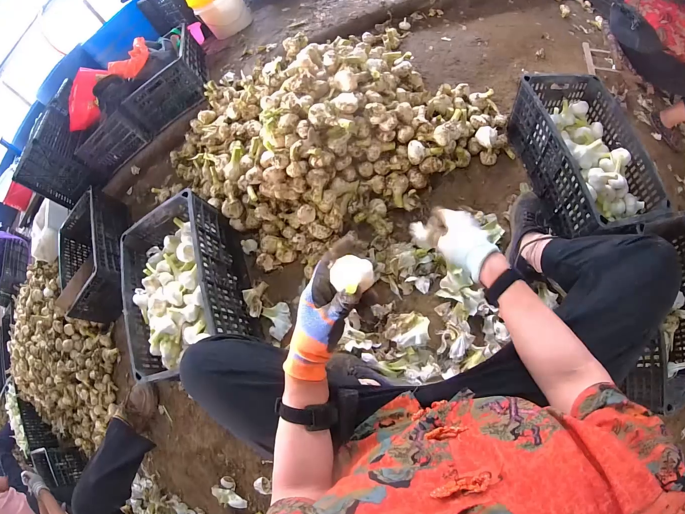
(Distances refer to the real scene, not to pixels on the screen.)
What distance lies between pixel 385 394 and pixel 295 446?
0.160m

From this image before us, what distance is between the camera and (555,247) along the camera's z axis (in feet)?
1.617

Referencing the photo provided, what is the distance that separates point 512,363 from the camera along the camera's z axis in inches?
16.41

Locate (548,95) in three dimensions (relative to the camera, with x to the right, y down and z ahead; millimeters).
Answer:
(578, -452, 632)

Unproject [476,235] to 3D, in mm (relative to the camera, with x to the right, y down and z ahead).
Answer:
(195, -31, 418)

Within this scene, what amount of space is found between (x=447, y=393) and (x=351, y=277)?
0.226 m

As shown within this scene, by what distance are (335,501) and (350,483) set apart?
0.080 feet

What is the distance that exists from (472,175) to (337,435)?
737mm

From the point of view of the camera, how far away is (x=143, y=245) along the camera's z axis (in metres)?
0.769

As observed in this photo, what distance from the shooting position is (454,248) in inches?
16.77

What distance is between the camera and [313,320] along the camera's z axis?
35.3 centimetres

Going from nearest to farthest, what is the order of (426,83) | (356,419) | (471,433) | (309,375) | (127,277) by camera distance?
(471,433), (309,375), (356,419), (127,277), (426,83)

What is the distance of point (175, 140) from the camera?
1013 mm

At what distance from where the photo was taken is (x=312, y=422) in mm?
349

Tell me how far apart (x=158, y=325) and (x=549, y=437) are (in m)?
0.753

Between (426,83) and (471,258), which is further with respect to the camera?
(426,83)

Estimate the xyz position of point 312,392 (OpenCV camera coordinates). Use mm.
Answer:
(-38, 169, 360)

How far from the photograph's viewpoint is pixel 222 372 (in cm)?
40.8

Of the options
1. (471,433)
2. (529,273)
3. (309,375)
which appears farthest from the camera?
(529,273)

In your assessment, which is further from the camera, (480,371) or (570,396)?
(480,371)

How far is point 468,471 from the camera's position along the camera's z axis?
0.649 ft

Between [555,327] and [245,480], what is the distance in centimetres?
84.4
